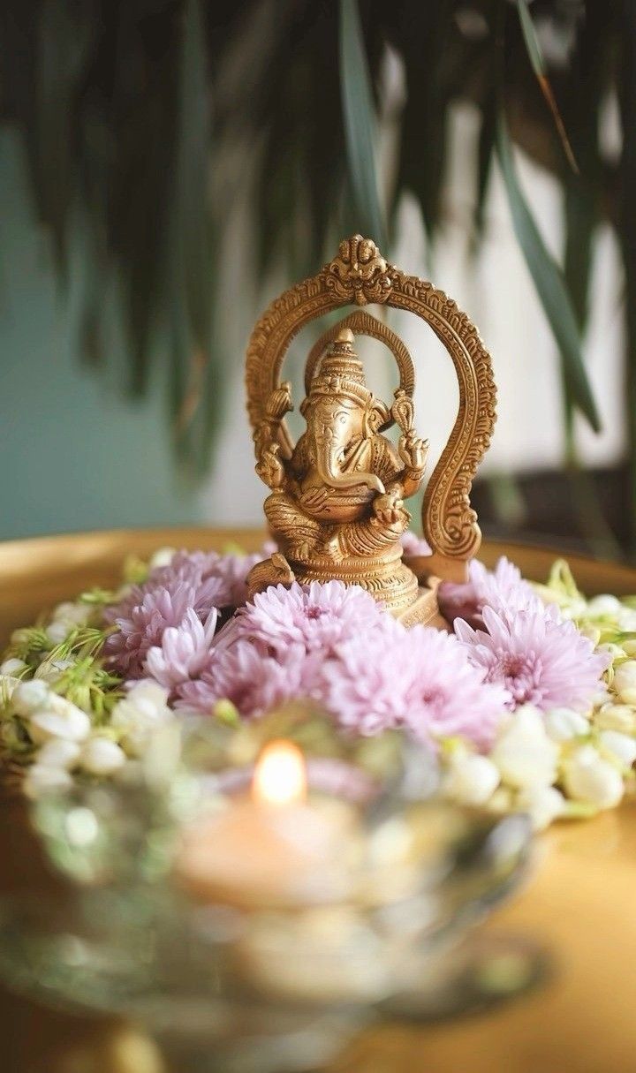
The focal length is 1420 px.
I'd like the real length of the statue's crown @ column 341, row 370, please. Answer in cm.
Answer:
2.1 centimeters
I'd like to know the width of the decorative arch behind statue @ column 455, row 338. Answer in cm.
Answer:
8.5 centimeters
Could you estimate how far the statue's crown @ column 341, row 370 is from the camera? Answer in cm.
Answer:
45.4 centimeters
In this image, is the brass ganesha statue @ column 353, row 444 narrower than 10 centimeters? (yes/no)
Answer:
Yes
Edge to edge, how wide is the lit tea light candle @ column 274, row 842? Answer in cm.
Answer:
3.6 centimeters
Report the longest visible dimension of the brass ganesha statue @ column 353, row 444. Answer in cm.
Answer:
12.4 centimeters
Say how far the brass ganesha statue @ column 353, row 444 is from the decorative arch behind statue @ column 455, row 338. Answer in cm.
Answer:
4.8 centimeters
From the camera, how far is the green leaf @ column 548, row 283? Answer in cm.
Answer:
54.9 centimeters
